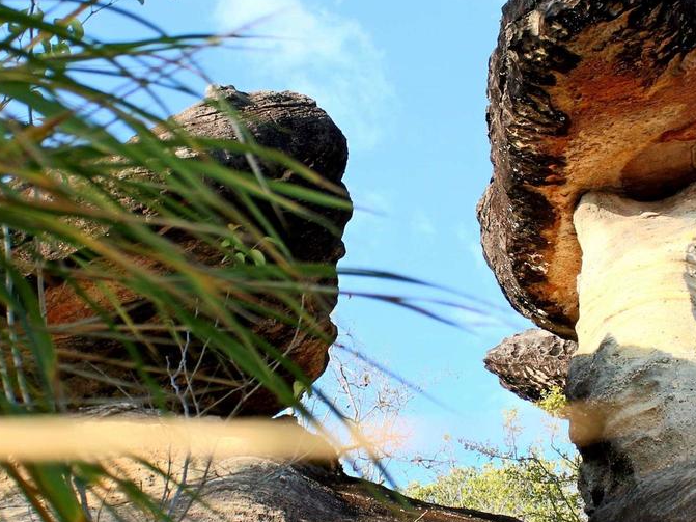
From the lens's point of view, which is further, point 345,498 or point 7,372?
point 345,498

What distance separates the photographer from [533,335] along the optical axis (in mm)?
12534

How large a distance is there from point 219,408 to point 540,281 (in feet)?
10.1

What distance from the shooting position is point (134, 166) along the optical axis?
4.86 feet

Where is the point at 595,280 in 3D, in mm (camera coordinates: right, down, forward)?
(1671, 133, 8943)

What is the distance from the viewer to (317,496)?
656 cm

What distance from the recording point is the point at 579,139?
8716 millimetres

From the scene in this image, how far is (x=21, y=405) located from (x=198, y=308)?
21.2 inches

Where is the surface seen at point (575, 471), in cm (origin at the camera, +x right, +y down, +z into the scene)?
(218, 202, 1273)

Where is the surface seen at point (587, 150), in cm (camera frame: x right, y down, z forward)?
(160, -73, 885)

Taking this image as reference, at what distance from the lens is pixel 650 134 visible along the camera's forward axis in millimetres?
8720

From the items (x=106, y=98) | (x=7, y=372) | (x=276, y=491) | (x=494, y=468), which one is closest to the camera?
(x=106, y=98)

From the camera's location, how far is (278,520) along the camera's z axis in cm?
607

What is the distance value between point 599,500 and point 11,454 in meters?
7.36

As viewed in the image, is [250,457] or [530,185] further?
[530,185]

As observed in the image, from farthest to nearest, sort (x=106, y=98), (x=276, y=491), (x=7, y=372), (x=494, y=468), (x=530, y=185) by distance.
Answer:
1. (x=494, y=468)
2. (x=530, y=185)
3. (x=276, y=491)
4. (x=7, y=372)
5. (x=106, y=98)

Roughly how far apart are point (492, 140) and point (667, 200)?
4.26ft

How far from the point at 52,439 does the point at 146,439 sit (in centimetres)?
76

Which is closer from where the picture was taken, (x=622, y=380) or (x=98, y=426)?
(x=98, y=426)

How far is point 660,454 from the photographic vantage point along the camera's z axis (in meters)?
7.60

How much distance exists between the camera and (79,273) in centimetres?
153

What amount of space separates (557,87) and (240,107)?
7.40 ft

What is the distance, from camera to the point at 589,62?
7.99 m
